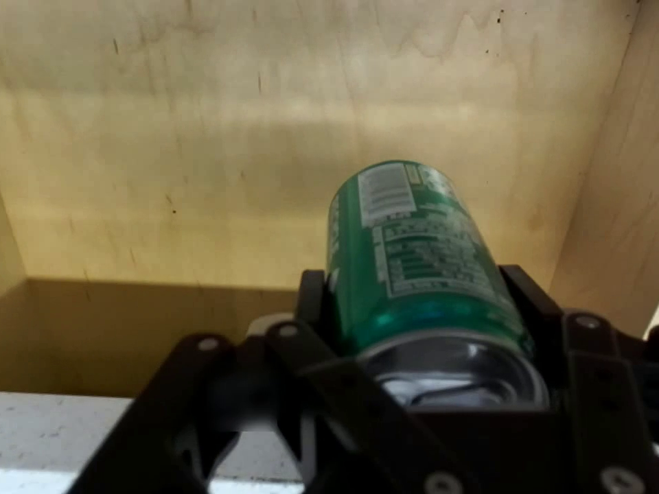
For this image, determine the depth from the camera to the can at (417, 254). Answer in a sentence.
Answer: That's 14.1 cm.
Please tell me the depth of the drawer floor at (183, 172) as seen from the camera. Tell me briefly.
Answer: Maybe 28.7 cm.
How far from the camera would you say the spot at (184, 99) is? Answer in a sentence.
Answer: The camera is 26.5 cm from the spot at (184, 99).
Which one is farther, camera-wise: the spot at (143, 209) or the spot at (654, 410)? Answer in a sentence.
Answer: The more distant is the spot at (143, 209).
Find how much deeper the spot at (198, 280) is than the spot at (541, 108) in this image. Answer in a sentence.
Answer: That's about 6.3 cm.
